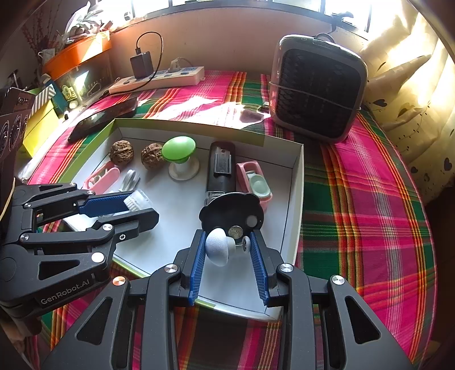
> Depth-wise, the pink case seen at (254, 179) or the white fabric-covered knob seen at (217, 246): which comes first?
white fabric-covered knob
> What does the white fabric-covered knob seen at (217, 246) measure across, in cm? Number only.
1.8
